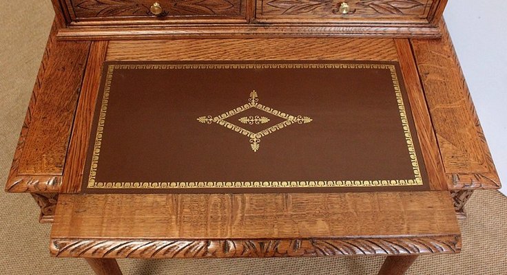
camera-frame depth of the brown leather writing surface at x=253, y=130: 148.4 centimetres
